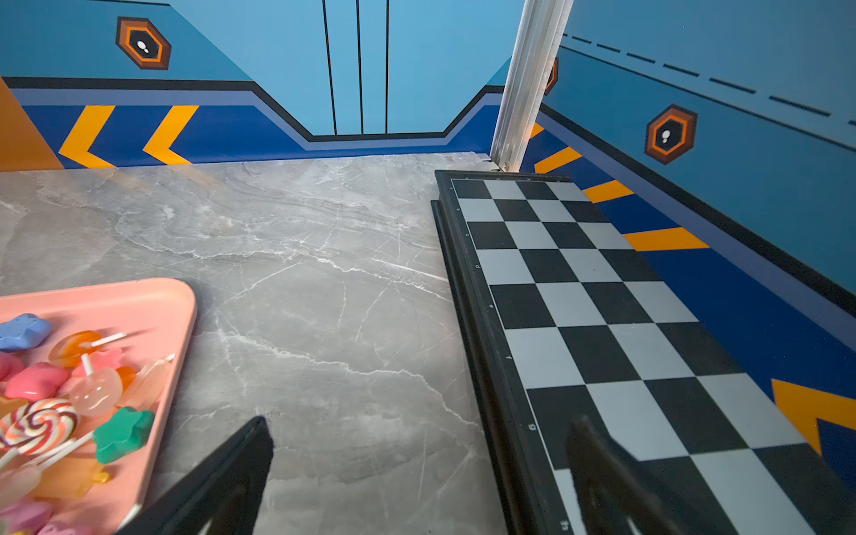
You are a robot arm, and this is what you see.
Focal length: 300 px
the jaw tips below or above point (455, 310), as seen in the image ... below
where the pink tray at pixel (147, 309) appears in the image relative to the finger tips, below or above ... above
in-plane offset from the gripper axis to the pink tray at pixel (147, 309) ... 7.6 inches left / 1.4 inches down
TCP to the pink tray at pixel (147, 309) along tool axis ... 4.4 inches
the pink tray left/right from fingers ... 7.6 inches left
